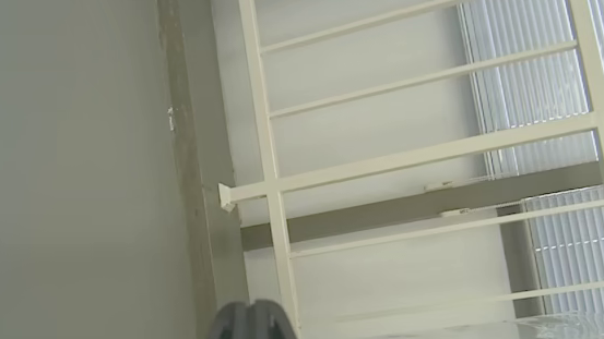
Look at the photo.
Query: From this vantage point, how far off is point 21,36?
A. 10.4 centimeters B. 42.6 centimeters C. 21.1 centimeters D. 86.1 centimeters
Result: D
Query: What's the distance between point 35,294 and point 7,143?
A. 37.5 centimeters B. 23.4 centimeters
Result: B
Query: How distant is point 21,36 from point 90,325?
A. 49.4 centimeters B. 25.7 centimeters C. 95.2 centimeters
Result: A
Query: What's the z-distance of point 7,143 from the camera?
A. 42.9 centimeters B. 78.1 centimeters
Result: B
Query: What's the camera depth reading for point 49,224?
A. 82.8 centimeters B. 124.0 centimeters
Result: A
